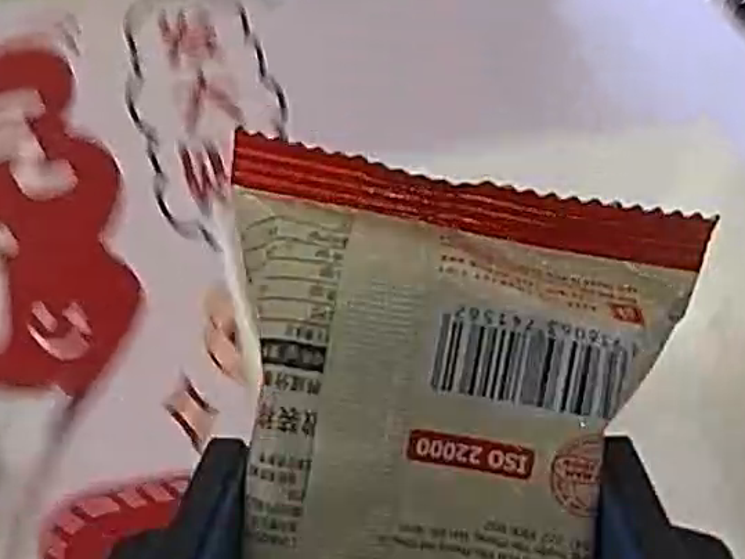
If the camera pans right, does the barcode leave the frame earlier or later than whatever is at the centre right now?
later
Suppose a half-photo thumbnail must include the barcode. Which half, left or right, should it show?
right
